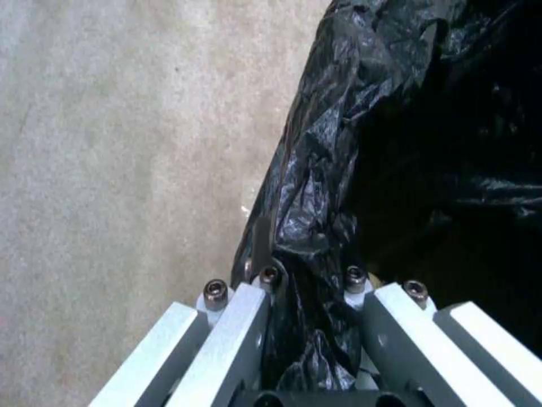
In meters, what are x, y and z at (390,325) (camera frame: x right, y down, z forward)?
(0.034, 0.025, 0.079)

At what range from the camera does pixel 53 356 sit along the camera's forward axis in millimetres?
313

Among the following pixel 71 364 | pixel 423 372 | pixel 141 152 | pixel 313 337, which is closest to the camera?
pixel 423 372

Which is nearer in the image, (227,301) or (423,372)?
(423,372)

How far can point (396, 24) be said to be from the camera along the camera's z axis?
0.132m

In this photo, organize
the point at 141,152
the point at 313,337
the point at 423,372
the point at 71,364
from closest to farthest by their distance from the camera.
the point at 423,372 < the point at 313,337 < the point at 71,364 < the point at 141,152

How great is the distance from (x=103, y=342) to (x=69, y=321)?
0.043m

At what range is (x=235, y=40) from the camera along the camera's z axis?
0.526 meters

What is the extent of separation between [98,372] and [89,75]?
12.73 inches

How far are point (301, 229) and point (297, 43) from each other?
1.762ft

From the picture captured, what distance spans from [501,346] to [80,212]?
0.430 meters

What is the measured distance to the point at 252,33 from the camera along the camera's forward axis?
1.787 ft

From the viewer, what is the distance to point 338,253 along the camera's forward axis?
0.104 metres

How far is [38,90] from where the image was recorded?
0.394 metres

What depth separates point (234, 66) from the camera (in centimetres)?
50.7

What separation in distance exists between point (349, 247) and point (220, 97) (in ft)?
1.379

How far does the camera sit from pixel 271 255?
104 mm

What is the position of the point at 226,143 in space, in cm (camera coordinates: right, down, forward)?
(-7.6, -7.8, 45.6)

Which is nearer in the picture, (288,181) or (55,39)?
(288,181)

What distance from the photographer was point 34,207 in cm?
35.1

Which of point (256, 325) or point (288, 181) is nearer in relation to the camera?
point (256, 325)

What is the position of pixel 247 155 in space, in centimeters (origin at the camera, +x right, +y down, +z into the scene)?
(-4.1, -6.3, 45.9)

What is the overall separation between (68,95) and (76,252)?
0.184 m
